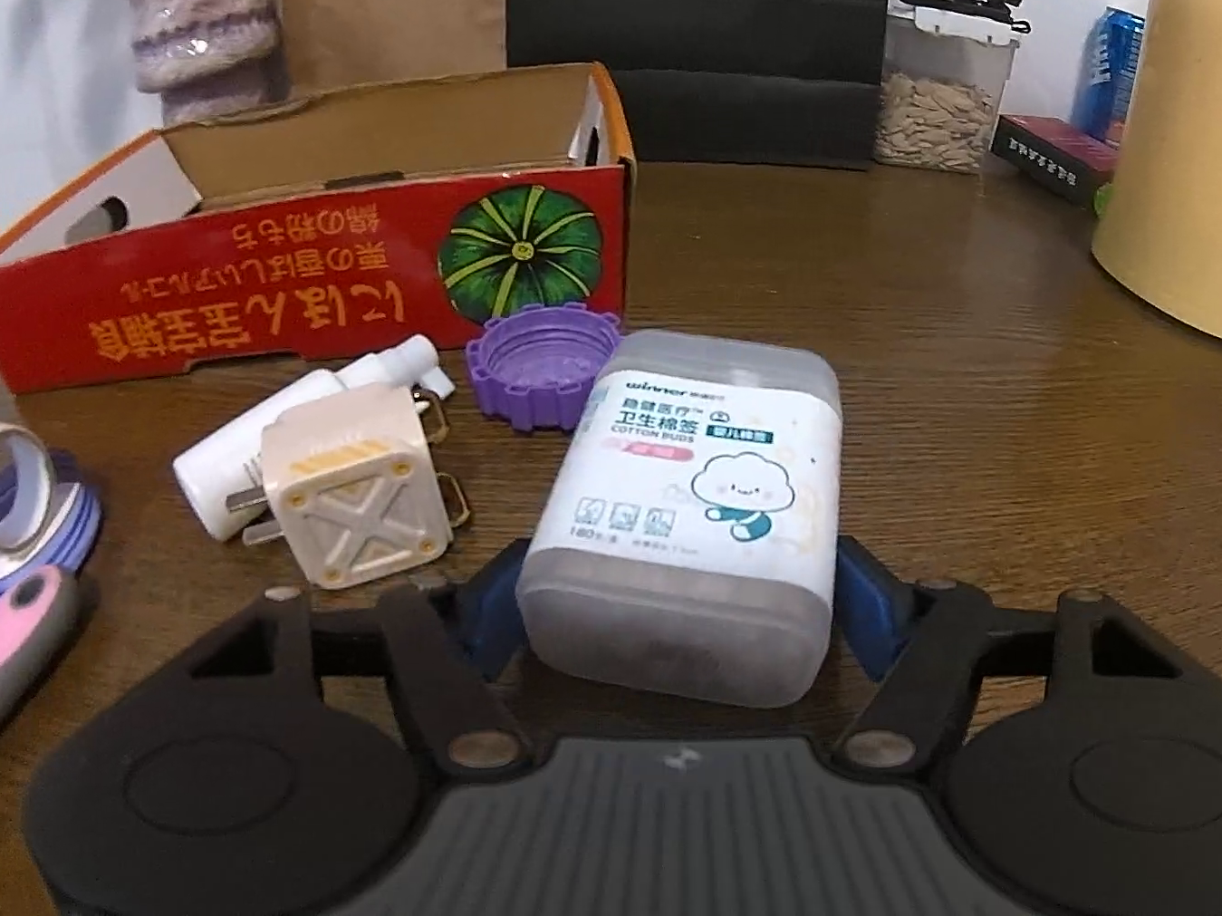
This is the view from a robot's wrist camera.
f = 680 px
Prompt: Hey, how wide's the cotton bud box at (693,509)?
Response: 54 millimetres wide.

